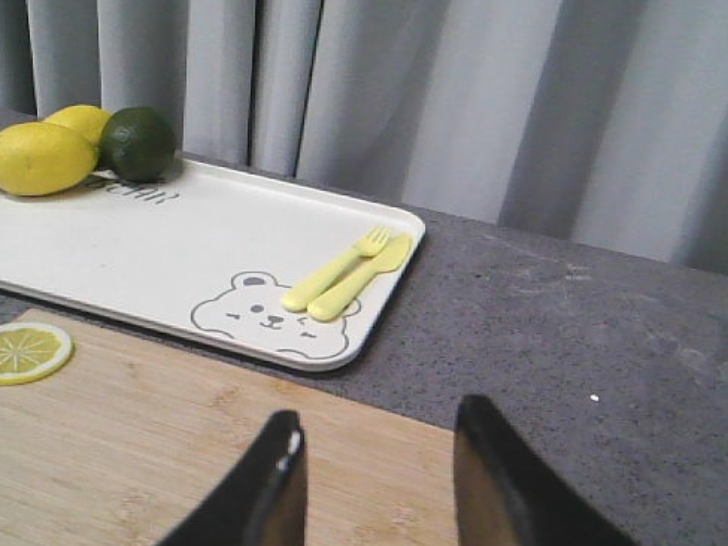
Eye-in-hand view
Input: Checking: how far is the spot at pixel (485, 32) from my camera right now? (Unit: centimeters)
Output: about 68.3 centimeters
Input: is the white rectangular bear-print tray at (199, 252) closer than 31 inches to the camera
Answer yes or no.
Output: yes
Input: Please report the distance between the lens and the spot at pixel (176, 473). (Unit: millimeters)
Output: about 374 millimeters
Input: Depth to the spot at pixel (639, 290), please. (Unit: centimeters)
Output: about 63.7 centimeters
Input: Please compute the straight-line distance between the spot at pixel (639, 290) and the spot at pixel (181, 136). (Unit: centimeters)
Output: about 51.1 centimeters
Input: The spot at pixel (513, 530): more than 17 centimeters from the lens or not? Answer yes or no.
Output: no
